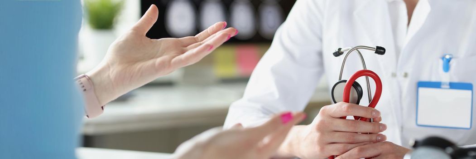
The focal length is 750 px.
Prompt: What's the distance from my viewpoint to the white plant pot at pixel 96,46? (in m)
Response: I'd estimate 1.994 meters.

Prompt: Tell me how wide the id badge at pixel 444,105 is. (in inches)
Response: It's about 3.3 inches across.

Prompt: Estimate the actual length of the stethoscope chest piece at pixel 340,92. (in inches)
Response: Maybe 1.6 inches.

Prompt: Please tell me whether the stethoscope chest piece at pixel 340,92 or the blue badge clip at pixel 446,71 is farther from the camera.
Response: Looks like the blue badge clip.

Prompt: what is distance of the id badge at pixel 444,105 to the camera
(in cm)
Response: Depth: 111.1 centimeters.

